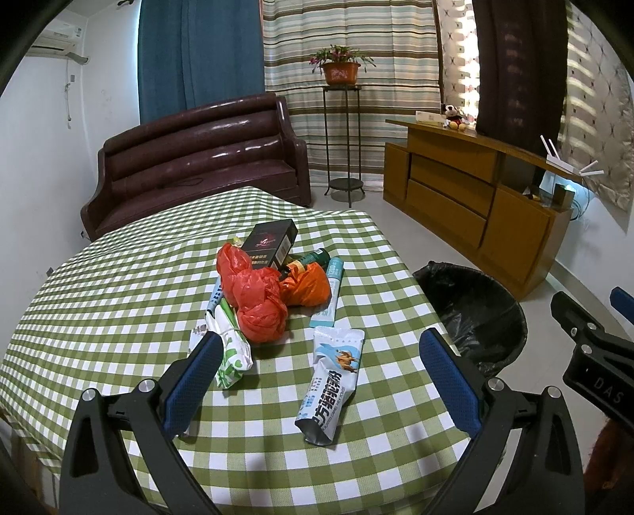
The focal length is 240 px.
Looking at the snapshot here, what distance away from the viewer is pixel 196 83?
4.842 feet

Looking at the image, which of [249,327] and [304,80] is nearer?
[249,327]

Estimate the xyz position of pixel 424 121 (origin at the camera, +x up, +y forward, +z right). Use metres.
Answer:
(0.948, 1.270, 0.677)

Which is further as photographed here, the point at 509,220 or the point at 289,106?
the point at 289,106

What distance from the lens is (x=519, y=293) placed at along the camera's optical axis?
0.841 meters

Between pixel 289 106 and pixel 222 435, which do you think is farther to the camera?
pixel 289 106

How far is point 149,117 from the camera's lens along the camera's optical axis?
1513 mm

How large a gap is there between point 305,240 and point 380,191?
189.7 cm

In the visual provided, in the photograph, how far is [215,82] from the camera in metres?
1.539

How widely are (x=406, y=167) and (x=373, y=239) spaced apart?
1.381m

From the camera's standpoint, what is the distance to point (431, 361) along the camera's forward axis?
9.2 cm

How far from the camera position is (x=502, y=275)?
929 millimetres

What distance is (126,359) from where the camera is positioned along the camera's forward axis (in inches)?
6.15

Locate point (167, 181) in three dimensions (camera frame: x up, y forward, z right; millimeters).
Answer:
(706, 1620, -1255)

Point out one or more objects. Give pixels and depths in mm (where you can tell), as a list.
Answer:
- dark red sofa (198,158): 1680 mm
- green-white wrapper (232,352): 140 mm
- green checked table (119,301): 217 mm
- black box (270,242)
- wooden cabinet (467,198): 1030 mm
- blue-white tube (334,280): 221 mm

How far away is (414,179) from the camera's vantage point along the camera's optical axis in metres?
1.399

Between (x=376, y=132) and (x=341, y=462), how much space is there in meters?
2.037

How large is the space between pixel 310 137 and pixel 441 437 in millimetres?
2251
